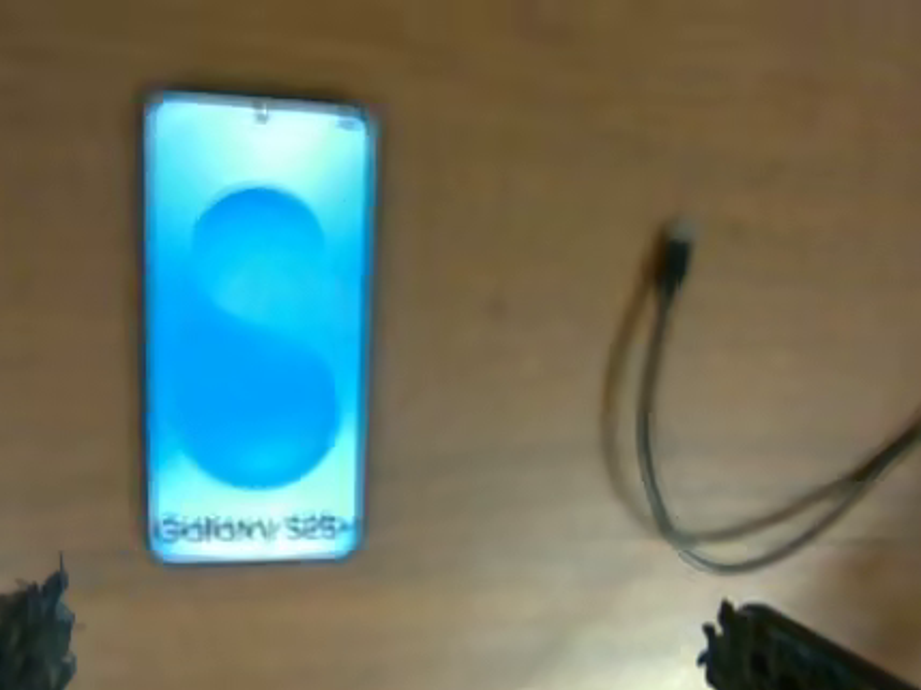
[INFO] the phone at pixel (258,162) left or right of hand: left
[INFO] forward gap from the fingertips along the approach axis to the phone at pixel (258,162): 172 millimeters
